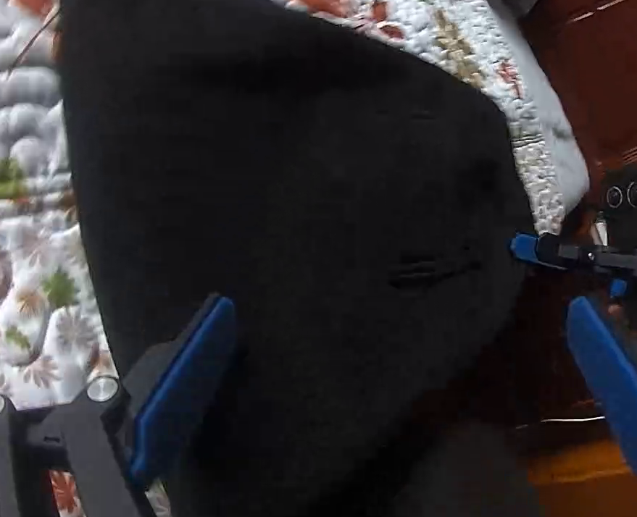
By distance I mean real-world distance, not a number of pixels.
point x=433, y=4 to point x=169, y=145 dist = 42.8 centimetres
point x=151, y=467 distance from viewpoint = 7.3 centimetres
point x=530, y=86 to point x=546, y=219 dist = 32.3 centimetres
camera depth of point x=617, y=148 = 90.1 centimetres
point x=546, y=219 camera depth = 54.8 centimetres
